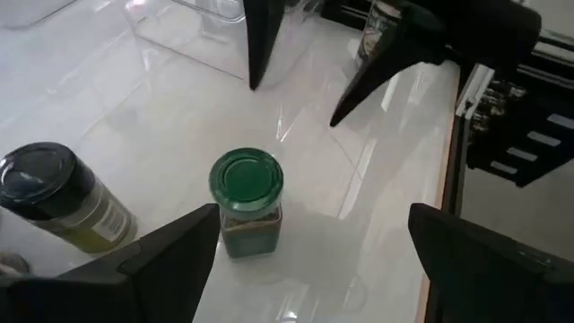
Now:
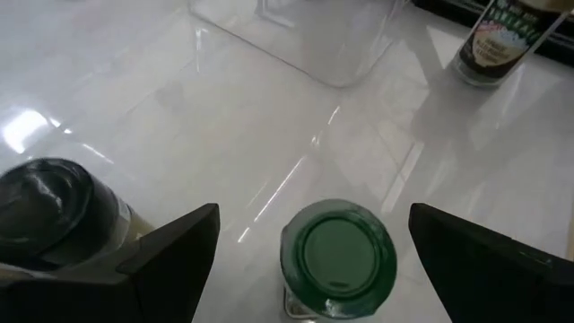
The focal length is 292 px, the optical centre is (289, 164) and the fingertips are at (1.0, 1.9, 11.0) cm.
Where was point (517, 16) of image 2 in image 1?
[385, 23]
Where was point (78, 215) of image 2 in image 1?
[63, 181]
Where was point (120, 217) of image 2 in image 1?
[95, 186]
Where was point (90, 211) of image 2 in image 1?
[74, 176]
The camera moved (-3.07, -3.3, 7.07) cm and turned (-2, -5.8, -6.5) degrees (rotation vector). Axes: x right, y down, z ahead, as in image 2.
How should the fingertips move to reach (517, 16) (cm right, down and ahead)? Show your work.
Match in image 1: (385, 23)
Lens distortion: small
Without the rotation = (385, 23) rotated by (2, 5.8, 6.5) degrees = (438, 18)
Disparity in x = 438 - 517 = -79 px
Pixels from centre = 438 - 289 = 149 px
Depth = (focal length * move right - pixels from centre * move ahead) / disparity = (292 * (-3.07) - 149 * 7.07) / (-79) = (-896.44 - 1053.43) / (-79) = -1949.87 / (-79) = 24.7 cm
Right of the camera: about 19.5 cm
Down from the camera: about -12.7 cm
Offset = (right, down, depth) - fingertips = (19.5, -12.7, 24.7) - (1.0, 1.9, 11.0) = (18.5, -14.6, 13.7) cm
Between the fingers? no
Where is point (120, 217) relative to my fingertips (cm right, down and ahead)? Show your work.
Match in image 1: (95, 186)
Lens distortion: small
Without the rotation = (95, 186) rotated by (2, 5.8, 6.5) degrees = (135, 156)
Disparity in y = 156 - 217 = -61 px
Pixels from centre = 156 - 164 = -8 px
Depth = (focal length * move down - pixels from centre * move ahead) / disparity = (292 * (-3.3) - (-8) * 7.07) / (-61) = (-963.6 - (-56.56)) / (-61) = -907.04 / (-61) = 14.9 cm
Right of the camera = (x - centre x) * depth / focal length = (120 - 289) * 14.9 / 292 = -8.6 cm
Down from the camera = (y - centre y) * depth / focal length = (217 - 164) * 14.9 / 292 = 2.7 cm
Offset = (right, down, depth) - fingertips = (-8.6, 2.7, 14.9) - (1.0, 1.9, 11.0) = (-9.6, 0.8, 3.9) cm
Between the fingers? no
